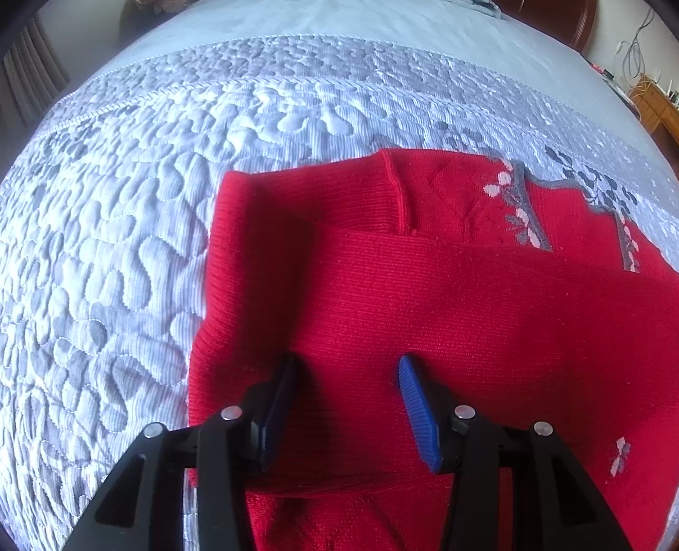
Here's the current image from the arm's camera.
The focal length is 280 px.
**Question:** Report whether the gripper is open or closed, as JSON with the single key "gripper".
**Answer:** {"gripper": "open"}

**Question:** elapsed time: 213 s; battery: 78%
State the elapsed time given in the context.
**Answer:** 213 s

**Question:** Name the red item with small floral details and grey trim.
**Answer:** a folded knit sweater

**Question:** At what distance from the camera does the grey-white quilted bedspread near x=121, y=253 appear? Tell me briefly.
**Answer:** Approximately 0.121 m.

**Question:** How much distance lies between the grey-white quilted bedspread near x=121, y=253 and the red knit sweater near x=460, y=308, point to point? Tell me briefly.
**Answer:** Approximately 0.178 m.

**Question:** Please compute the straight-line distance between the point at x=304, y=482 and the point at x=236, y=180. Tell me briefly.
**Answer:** It comes to 0.134 m.

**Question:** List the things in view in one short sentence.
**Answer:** A folded red knit garment lies on a quilted bedspread in front of a two-fingered gripper, with a curtain and wooden furniture in the background.

